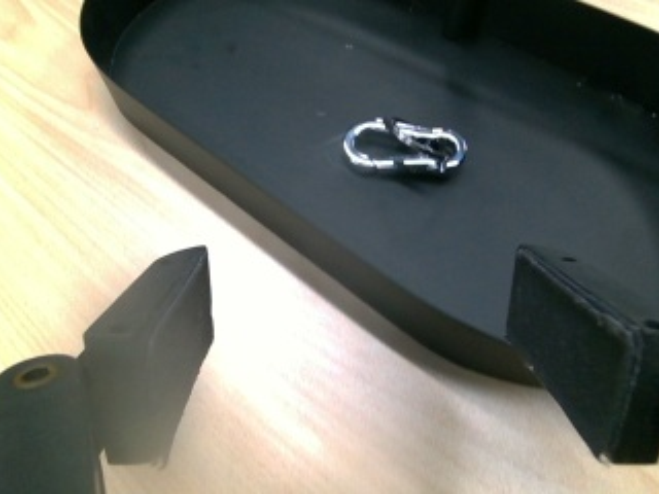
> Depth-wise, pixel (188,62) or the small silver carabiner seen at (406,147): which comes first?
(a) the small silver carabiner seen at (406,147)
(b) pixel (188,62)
(a)
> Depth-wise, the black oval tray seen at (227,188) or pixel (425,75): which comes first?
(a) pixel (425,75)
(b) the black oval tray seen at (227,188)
(b)
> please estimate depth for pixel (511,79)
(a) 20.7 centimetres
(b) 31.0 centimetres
(a)
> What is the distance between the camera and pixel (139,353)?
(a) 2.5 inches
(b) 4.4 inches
(a)
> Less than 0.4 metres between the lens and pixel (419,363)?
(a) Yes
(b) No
(a)
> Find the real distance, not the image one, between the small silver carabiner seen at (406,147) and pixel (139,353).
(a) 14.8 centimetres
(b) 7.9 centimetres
(a)
